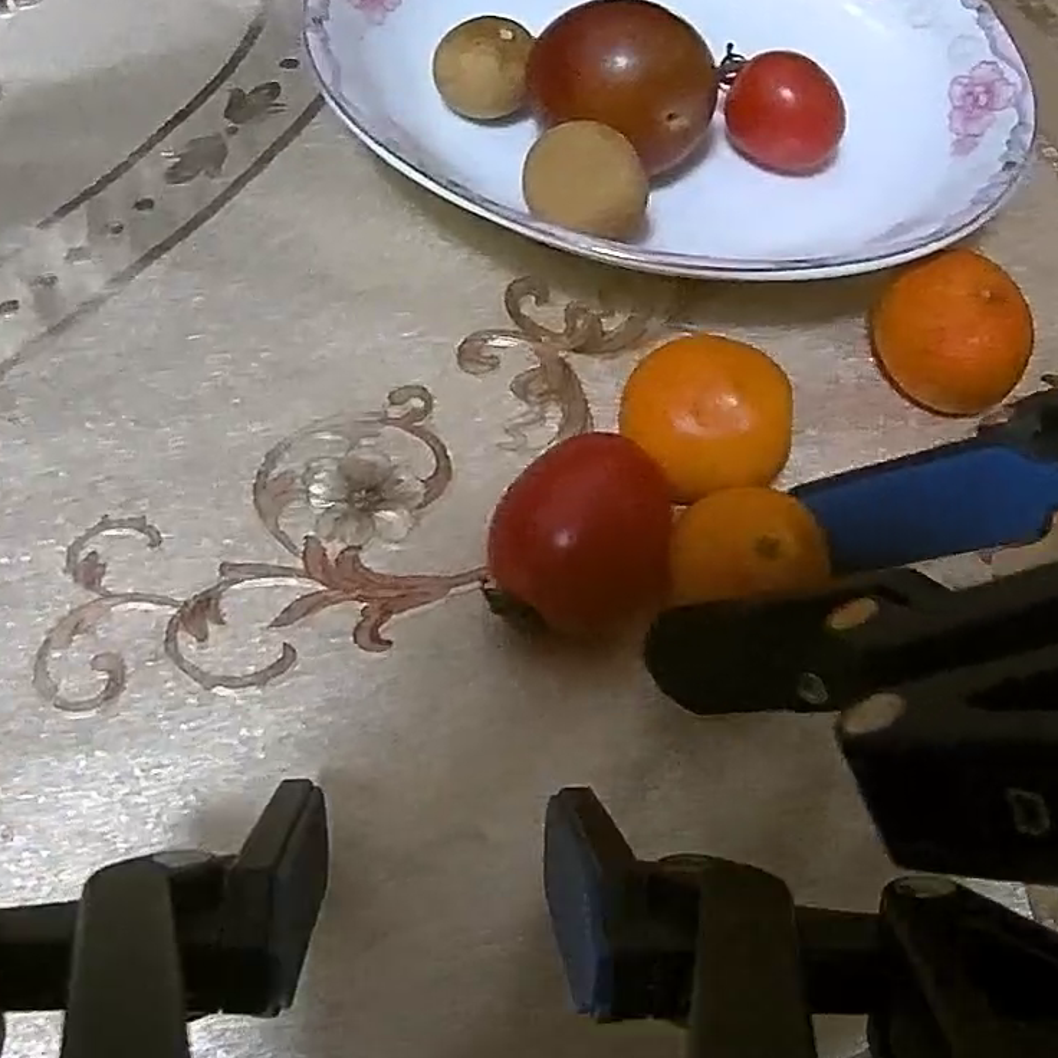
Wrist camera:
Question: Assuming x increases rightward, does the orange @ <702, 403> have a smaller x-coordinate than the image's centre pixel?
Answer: No

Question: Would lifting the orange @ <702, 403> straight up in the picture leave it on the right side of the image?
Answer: Yes

